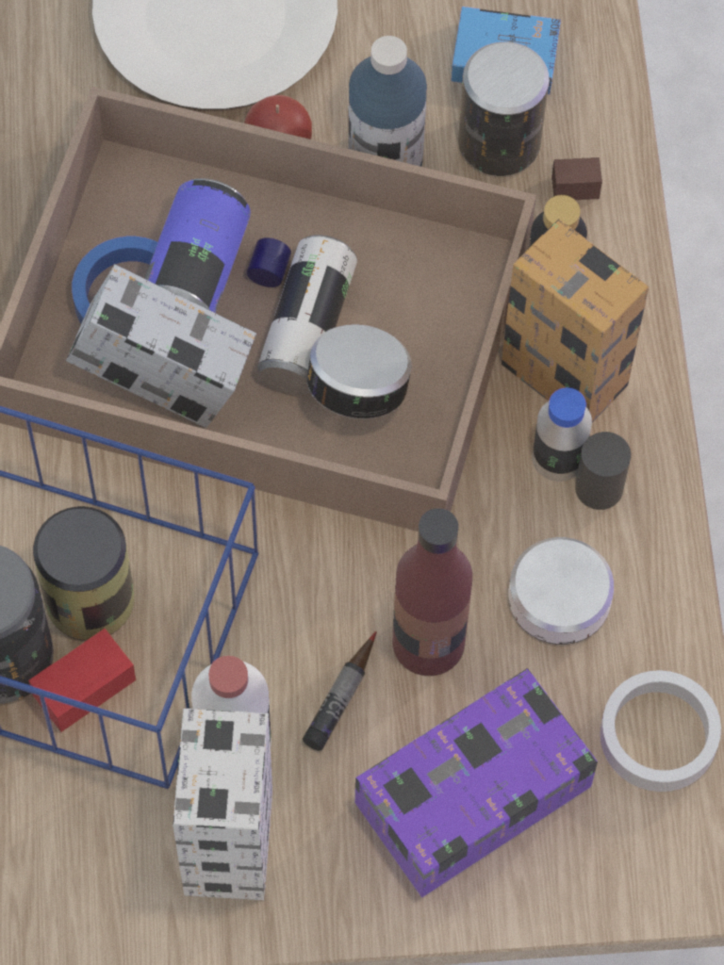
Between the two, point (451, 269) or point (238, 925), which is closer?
point (238, 925)

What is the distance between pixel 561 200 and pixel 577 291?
13.6 centimetres

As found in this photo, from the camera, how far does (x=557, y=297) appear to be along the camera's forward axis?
2.22 metres

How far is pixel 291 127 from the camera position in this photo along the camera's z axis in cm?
243.4

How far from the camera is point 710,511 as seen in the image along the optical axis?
3.11 meters

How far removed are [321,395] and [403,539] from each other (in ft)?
0.46

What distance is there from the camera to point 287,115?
2436mm

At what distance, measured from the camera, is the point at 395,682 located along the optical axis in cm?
226.9

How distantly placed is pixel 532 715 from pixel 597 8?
0.72 m

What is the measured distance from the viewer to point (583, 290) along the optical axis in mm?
2227

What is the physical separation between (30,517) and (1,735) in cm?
19.5

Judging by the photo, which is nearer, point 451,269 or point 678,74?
point 451,269

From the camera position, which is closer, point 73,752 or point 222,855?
point 222,855

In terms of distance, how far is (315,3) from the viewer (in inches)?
99.90

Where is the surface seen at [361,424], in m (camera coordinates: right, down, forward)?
(0.000, -0.049, 2.366)

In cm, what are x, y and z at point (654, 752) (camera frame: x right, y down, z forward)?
(23.6, 21.8, 224.6)

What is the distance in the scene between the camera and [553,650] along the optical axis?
228.2 cm
